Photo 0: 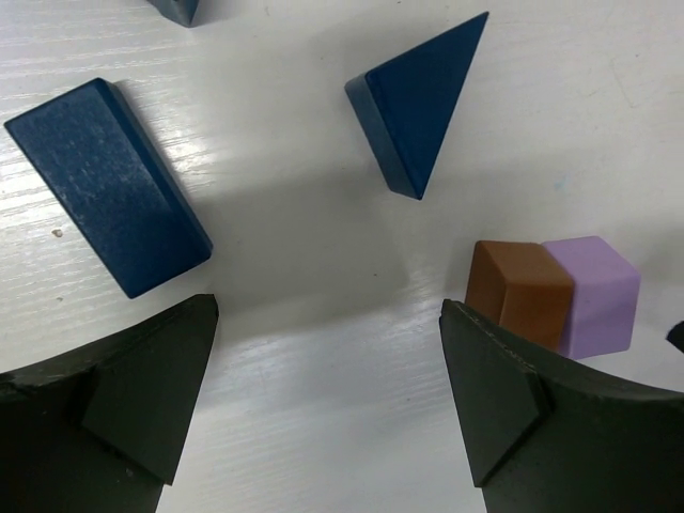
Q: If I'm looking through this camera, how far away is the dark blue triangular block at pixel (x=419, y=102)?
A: 0.120 metres
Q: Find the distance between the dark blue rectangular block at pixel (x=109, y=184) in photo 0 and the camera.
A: 0.121 metres
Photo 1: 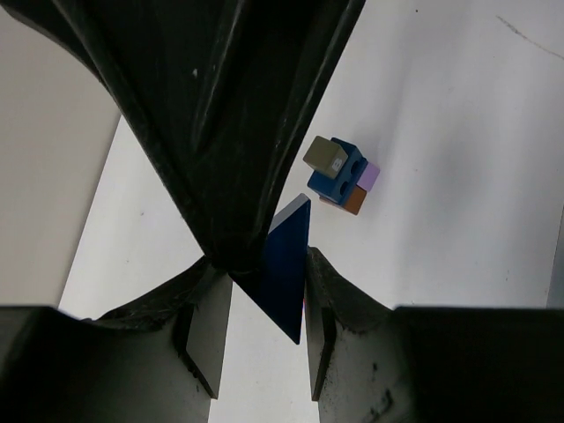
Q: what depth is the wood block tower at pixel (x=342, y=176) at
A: 0.358 metres
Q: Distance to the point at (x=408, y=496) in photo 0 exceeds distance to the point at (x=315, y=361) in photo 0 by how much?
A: 0.031 metres
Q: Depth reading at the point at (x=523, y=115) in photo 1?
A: 0.350 metres
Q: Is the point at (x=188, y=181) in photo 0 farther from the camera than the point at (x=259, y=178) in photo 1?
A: yes
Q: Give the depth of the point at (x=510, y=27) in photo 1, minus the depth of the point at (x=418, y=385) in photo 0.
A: 0.192 metres
